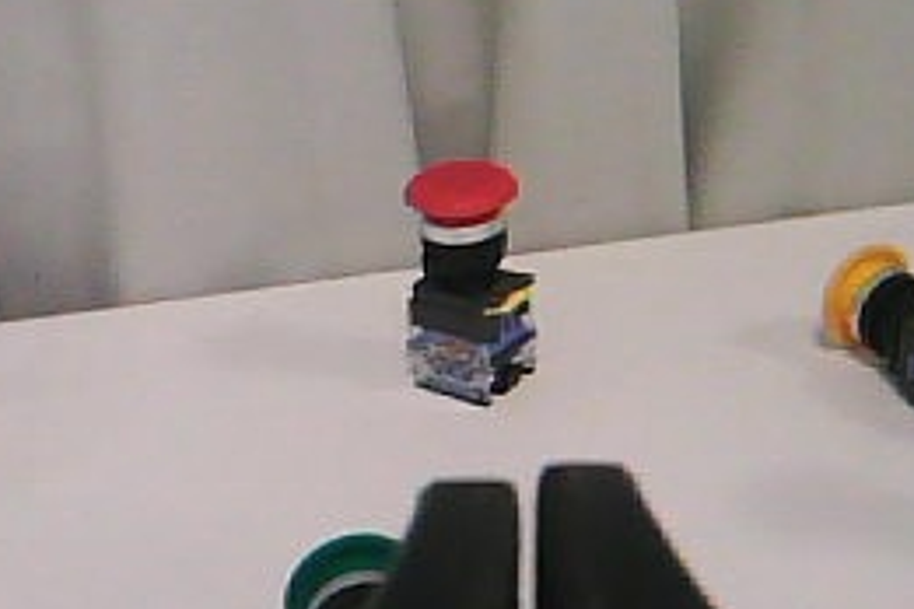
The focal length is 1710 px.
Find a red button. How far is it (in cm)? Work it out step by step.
Position in the image: (453, 194)
Endpoints: (407, 192), (516, 192)
Size in pixels = 516 − 407 = 109 px
True size ≈ 3.6 cm
Depth = focal length × true size ÷ size in pixels = 1710 × 3.6 ÷ 109 = 56.5 cm
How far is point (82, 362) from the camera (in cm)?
62.5
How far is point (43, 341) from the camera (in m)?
0.64
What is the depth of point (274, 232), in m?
0.67
